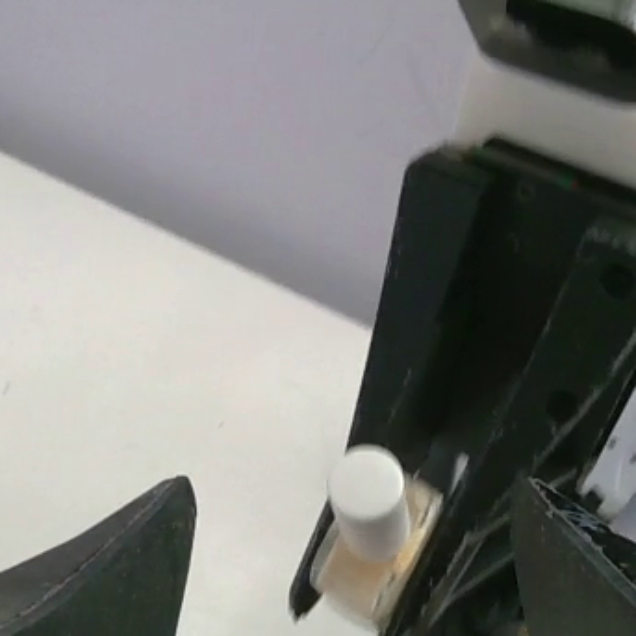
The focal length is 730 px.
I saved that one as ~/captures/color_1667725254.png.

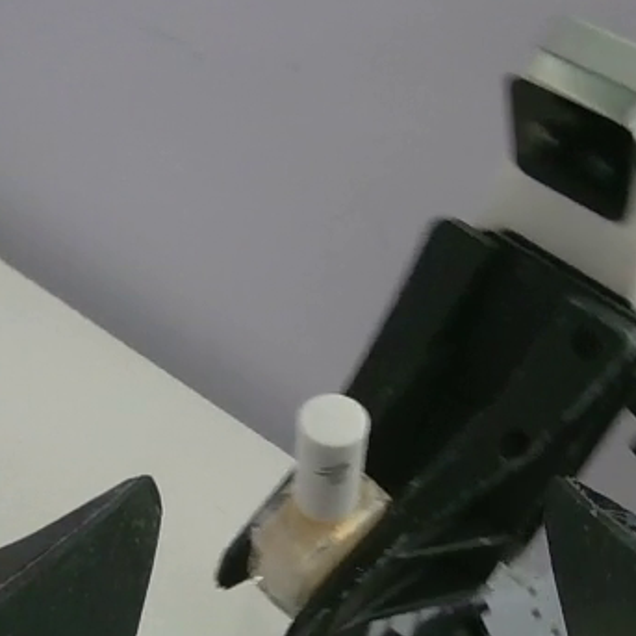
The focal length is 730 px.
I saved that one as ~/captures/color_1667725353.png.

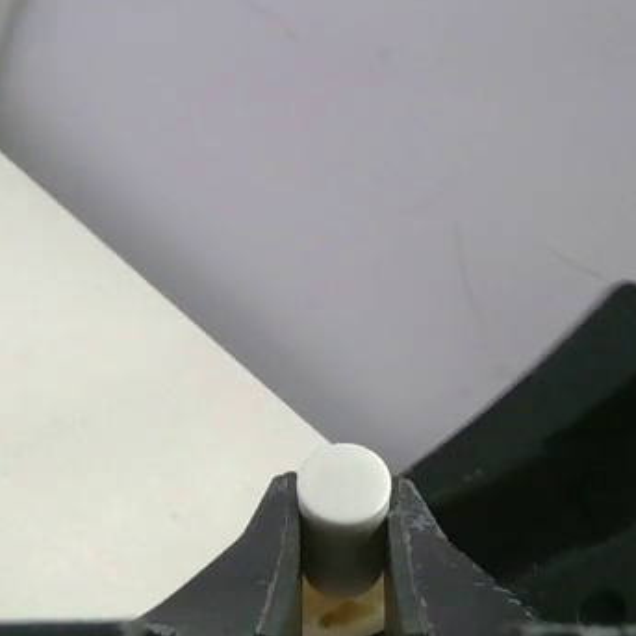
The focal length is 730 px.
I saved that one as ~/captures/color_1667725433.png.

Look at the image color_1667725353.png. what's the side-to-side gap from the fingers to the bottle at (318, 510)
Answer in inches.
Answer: Maybe 0.3 inches to the left.
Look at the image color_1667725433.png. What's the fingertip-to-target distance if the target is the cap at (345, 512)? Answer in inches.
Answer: Distance is 1.3 inches.
